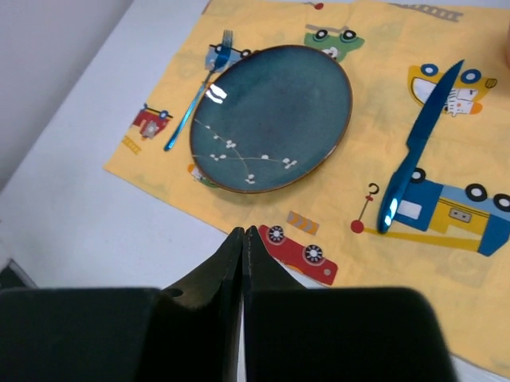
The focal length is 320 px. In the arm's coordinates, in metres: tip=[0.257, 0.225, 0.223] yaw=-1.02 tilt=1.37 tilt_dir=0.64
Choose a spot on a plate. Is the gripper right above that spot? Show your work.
Plate: pixel (272, 118)
Where the gripper would land: (328, 295)
Gap right in the image ≈ -0.045 m
Gap up in the image ≈ 0.221 m
Image right, in the arm's axes = (cos(yaw), sin(yaw)) = (cos(-1.02), sin(-1.02)) = (0.523, -0.852)
Image up, in the arm's axes = (-sin(yaw), cos(yaw)) = (0.852, 0.523)
Move = gap right × image right + gap up × image up = -0.045 × (0.523, -0.852) + 0.221 × (0.852, 0.523) = (0.165, 0.154) m
Target = tip + move = (0.257, 0.225) + (0.165, 0.154) = (0.422, 0.379) m
Length of the move = √(0.165² + 0.154²) = 0.226 m
Lined up (within 0.02 m)? 0.226 ≥ 0.02, so no
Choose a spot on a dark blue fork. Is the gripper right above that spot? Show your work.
Dark blue fork: pixel (224, 55)
Where the gripper would land: (328, 295)
Gap right in the image ≈ -0.119 m
Gap up in the image ≈ 0.372 m
Image right, in the arm's axes = (cos(yaw), sin(yaw)) = (cos(-1.02), sin(-1.02)) = (0.523, -0.852)
Image up, in the arm's axes = (-sin(yaw), cos(yaw)) = (0.852, 0.523)
Move = gap right × image right + gap up × image up = -0.119 × (0.523, -0.852) + 0.372 × (0.852, 0.523) = (0.255, 0.296) m
Target = tip + move = (0.257, 0.225) + (0.255, 0.296) = (0.512, 0.521) m
Length of the move = √(0.255² + 0.296²) = 0.391 m
Lined up (within 0.02 m)? 0.391 ≥ 0.02, so no
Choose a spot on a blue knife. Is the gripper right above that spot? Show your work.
Blue knife: pixel (433, 107)
Where the gripper would land: (328, 295)
Gap right in the image ≈ 0.135 m
Gap up in the image ≈ 0.182 m
Image right, in the arm's axes = (cos(yaw), sin(yaw)) = (cos(-1.02), sin(-1.02)) = (0.523, -0.852)
Image up, in the arm's axes = (-sin(yaw), cos(yaw)) = (0.852, 0.523)
Move = gap right × image right + gap up × image up = 0.135 × (0.523, -0.852) + 0.182 × (0.852, 0.523) = (0.226, -0.020) m
Target = tip + move = (0.257, 0.225) + (0.226, -0.020) = (0.483, 0.205) m
Length of the move = √(0.226² + (-0.020)²) = 0.227 m
Lined up (within 0.02 m)? 0.227 ≥ 0.02, so no
